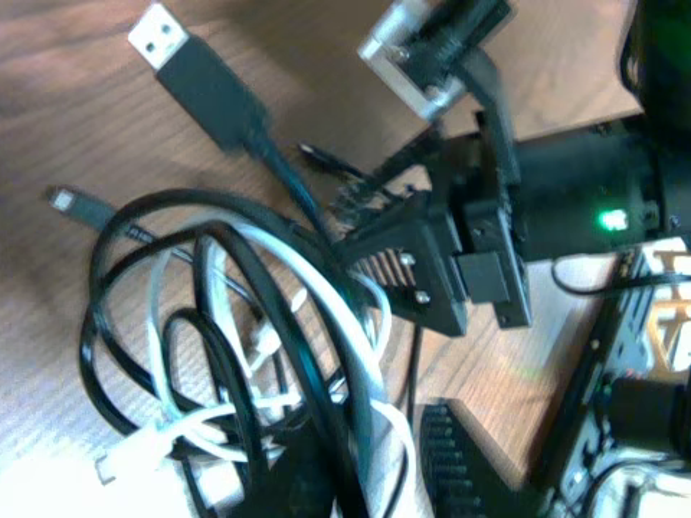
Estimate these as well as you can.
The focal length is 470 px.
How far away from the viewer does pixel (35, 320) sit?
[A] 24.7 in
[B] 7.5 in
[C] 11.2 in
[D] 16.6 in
B
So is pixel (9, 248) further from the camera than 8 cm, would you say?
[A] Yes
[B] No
A
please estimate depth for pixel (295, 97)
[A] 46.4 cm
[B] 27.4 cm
B
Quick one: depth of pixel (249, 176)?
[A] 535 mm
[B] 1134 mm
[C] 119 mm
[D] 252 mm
D
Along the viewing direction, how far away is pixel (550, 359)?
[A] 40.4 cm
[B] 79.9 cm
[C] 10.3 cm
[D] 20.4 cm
A
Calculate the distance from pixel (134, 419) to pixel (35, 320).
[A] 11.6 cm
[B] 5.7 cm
B
